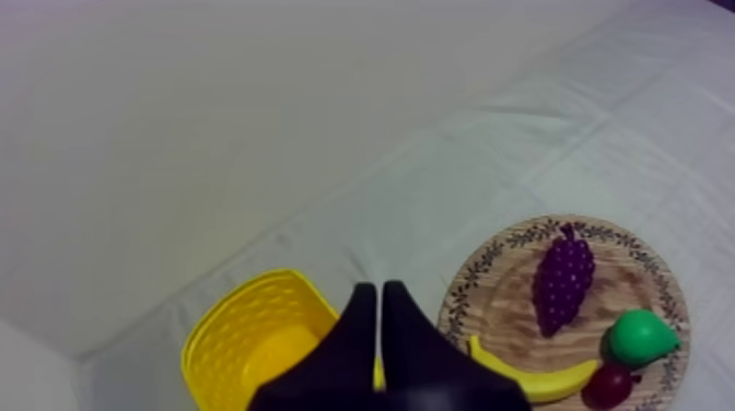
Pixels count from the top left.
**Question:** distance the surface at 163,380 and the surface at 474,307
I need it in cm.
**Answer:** 47.1

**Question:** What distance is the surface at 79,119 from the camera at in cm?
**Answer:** 43.2

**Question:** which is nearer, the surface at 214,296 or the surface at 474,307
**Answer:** surface at 474,307

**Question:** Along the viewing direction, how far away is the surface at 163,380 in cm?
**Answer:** 55.7

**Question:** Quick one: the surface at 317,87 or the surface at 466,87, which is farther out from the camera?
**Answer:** surface at 466,87

